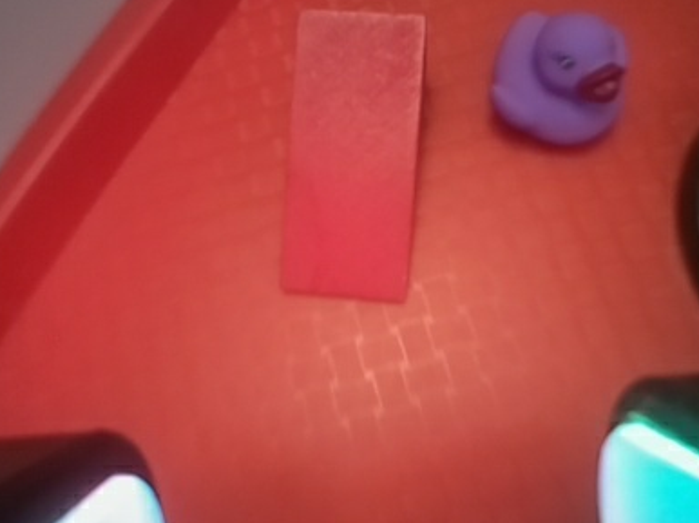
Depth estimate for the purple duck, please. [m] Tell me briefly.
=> Measured from the camera, the purple duck is 0.133 m away.
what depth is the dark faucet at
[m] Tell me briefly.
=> I can't tell, because I don't see any dark faucet.
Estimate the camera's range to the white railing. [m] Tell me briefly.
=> I don't see a white railing.
